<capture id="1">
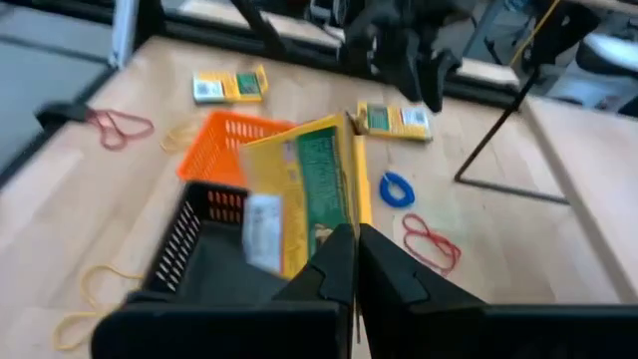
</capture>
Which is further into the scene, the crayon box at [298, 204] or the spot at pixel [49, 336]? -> The spot at pixel [49, 336].
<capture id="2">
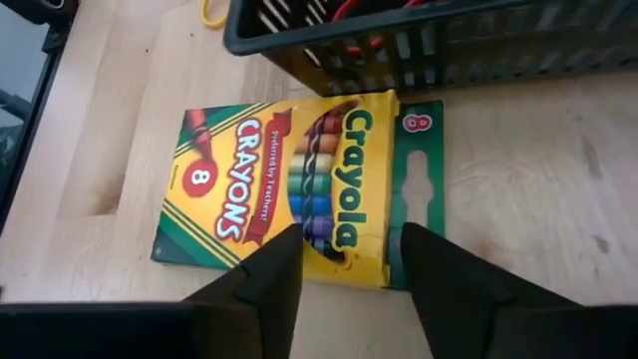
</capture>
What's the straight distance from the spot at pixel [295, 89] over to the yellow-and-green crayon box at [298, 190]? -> 5.5 cm.
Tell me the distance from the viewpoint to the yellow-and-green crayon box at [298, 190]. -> 11.6 cm.
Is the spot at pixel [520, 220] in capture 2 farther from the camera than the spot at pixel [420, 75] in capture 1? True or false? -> False.
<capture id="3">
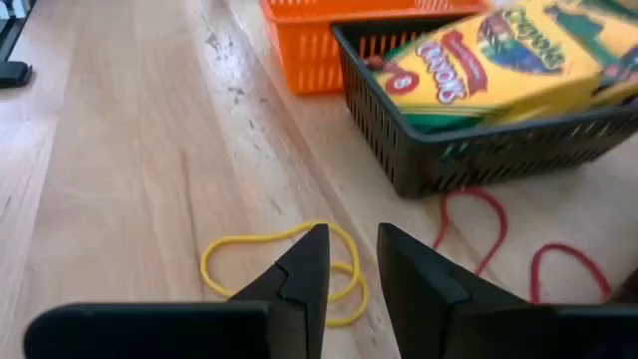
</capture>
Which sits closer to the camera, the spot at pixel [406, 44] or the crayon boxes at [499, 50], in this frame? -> The crayon boxes at [499, 50].
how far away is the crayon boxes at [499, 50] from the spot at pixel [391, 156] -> 7.9 cm.
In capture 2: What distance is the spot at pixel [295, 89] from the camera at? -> 14.8 cm.
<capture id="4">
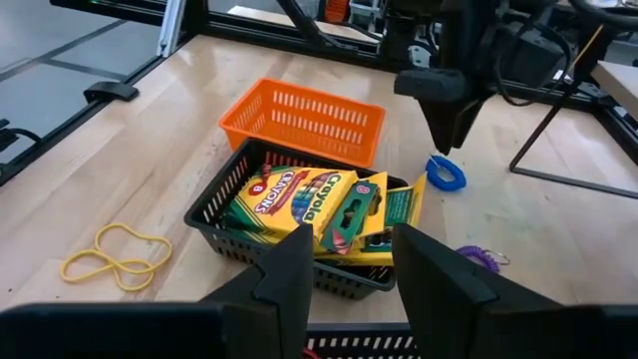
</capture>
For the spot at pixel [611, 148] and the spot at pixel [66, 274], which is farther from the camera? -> The spot at pixel [611, 148].
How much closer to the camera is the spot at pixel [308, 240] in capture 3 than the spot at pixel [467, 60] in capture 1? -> 63.3 cm.
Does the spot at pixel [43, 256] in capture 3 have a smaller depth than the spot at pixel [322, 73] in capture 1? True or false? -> True.
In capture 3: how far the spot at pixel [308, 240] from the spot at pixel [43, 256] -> 12.8 cm.
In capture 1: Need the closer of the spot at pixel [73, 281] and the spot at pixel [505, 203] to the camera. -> The spot at pixel [73, 281].
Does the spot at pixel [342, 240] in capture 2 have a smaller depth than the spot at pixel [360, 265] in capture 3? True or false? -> True.
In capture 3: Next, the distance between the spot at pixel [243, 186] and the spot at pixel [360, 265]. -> 7.3 cm.
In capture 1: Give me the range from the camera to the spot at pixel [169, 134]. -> 42.3 cm.
